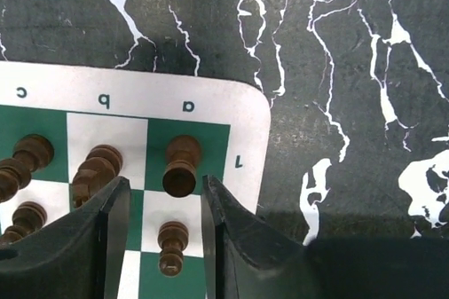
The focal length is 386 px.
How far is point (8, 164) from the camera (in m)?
0.16
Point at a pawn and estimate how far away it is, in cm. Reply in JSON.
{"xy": [170, 245], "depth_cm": 18.6}
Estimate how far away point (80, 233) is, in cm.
8.8
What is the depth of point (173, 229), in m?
0.19
